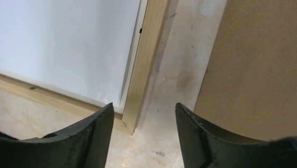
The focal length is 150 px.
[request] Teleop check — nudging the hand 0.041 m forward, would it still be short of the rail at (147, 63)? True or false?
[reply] False.
